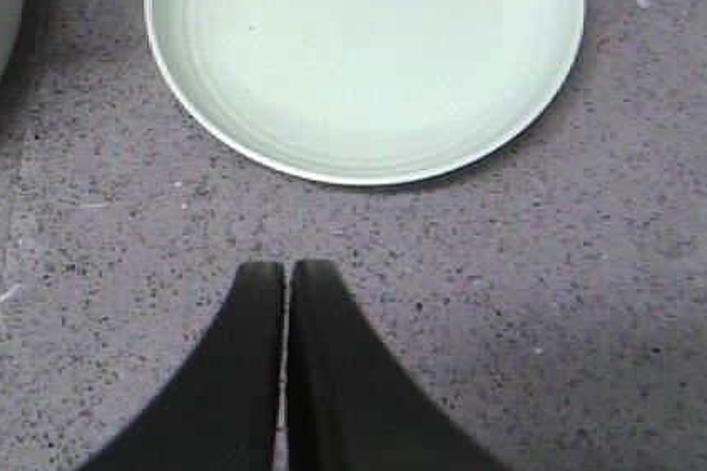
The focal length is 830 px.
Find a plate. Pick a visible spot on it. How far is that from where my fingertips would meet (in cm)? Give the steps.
Where the fingertips would meet: pixel (291, 325), depth: about 12.0 cm
Plate: pixel (365, 4), depth: about 39.7 cm
Forward = object depth - fingertip depth = 39.7 - 12.0 = 27.7 cm
Right of the fingertips: about 3.5 cm
Down from the fingertips: about -8.4 cm
Straight-line distance = sqrt(forward^2 + right^2 + down^2) = sqrt(27.7^2 + 3.5^2 + (-8.4)^2) = 29.2 cm
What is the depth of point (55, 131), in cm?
38.3
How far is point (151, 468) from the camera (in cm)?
6.9
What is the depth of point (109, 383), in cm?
33.1
